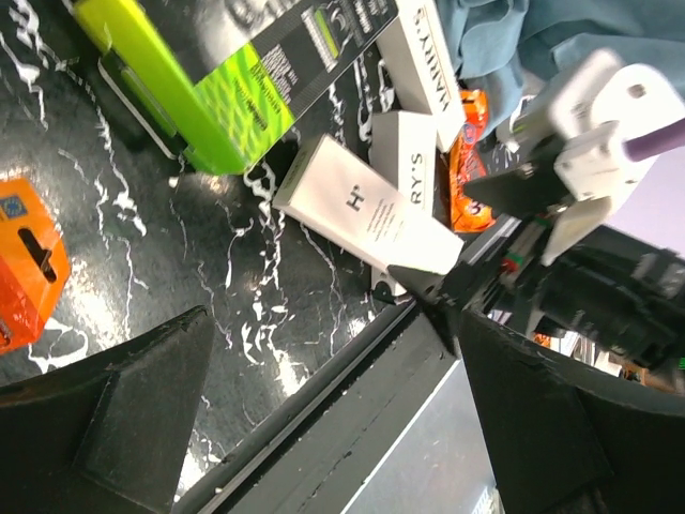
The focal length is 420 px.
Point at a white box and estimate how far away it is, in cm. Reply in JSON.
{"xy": [412, 45], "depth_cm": 35.7}
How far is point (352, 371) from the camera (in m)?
0.42
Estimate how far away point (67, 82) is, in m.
0.20
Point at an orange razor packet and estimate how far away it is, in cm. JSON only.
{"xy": [34, 262], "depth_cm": 18.6}
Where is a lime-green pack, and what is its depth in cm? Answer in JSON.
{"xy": [217, 75], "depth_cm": 20.3}
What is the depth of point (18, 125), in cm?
19.0
